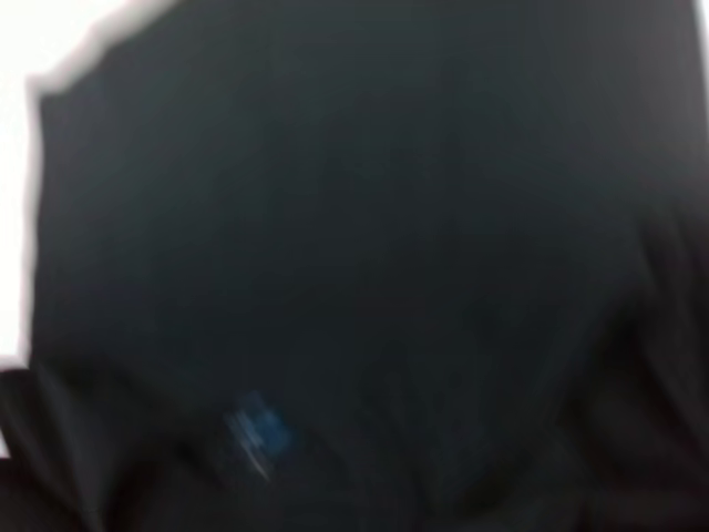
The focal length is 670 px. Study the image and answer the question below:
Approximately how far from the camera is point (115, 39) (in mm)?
499

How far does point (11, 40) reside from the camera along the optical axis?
1.882 ft

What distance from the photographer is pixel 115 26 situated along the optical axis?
0.50 m
